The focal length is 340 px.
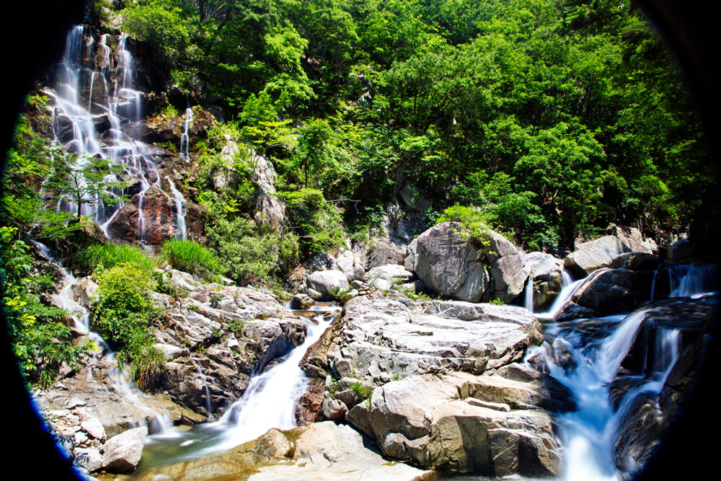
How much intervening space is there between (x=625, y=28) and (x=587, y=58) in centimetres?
1715

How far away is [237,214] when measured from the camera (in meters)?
16.0

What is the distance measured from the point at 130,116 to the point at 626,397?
2188 centimetres

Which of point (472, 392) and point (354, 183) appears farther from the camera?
point (354, 183)

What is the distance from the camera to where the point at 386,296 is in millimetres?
13102

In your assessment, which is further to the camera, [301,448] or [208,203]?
[208,203]

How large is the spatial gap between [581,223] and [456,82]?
10.9m

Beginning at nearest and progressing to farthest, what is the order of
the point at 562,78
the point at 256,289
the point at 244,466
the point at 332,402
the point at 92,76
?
1. the point at 244,466
2. the point at 332,402
3. the point at 256,289
4. the point at 92,76
5. the point at 562,78

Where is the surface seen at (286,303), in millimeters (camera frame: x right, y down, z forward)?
(-3060, 2627, 14211)

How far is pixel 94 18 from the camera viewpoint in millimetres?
18531

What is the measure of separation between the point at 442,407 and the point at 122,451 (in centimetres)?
559

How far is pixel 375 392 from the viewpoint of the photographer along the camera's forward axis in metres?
7.17

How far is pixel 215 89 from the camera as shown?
2105 centimetres

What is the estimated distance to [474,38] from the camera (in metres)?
32.9

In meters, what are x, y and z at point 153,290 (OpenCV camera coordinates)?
(-5.79, 1.39, 9.59)

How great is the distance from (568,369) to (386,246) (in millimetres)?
12256

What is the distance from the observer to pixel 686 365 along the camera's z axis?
5.19 metres

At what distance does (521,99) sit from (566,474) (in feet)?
73.6

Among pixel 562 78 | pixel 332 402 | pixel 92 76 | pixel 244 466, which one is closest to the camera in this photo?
pixel 244 466

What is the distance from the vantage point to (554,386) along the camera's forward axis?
719 centimetres

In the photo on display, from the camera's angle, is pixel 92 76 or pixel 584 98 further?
pixel 584 98

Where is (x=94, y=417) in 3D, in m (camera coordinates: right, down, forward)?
(-4.89, 3.24, 6.30)

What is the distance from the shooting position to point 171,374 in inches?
317
